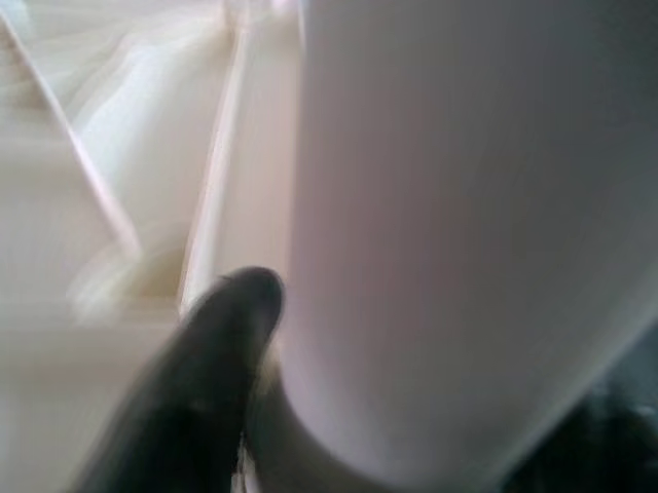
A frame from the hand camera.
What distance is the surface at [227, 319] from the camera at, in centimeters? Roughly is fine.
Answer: Around 7 centimeters.
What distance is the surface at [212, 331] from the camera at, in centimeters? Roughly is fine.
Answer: Around 7 centimeters.
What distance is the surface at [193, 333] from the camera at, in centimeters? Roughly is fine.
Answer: Around 6 centimeters.
